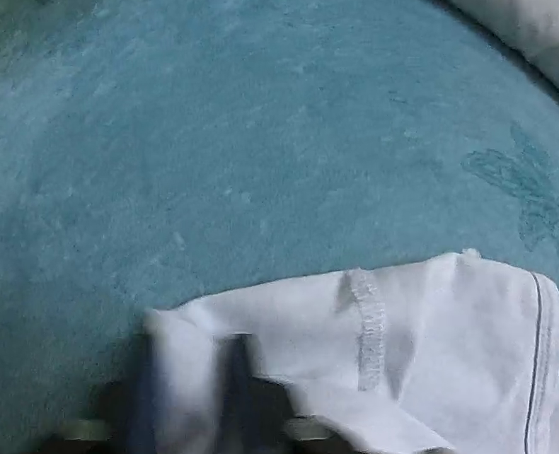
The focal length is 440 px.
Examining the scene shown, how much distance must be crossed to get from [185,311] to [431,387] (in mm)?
83

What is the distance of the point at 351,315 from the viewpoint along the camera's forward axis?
130mm

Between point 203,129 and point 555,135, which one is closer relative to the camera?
point 203,129

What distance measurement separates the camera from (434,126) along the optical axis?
0.611ft

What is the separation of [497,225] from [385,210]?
59mm

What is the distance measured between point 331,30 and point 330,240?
108 millimetres

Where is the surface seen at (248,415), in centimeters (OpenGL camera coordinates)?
(-0.6, -4.0, -8.7)

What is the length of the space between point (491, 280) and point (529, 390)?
0.151 ft

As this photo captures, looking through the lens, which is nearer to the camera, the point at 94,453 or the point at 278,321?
the point at 94,453

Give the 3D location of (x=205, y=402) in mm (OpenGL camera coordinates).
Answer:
(-19, -47, -109)

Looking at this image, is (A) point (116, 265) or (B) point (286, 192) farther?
(B) point (286, 192)

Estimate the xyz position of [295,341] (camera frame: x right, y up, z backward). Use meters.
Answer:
(0.005, -0.033, -0.126)

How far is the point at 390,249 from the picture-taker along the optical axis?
15.5 cm

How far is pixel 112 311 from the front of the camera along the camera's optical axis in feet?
0.40

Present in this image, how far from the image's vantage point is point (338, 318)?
0.426ft

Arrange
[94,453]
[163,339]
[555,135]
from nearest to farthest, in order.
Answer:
[94,453] → [163,339] → [555,135]

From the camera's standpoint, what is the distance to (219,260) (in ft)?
0.45

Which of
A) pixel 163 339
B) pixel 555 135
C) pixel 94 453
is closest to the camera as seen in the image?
pixel 94 453

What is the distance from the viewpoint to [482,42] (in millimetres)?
229

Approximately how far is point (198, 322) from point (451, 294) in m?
0.09

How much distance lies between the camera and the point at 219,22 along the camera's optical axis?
0.583ft

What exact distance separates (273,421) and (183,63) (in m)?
0.14

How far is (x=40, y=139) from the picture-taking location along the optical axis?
135 millimetres
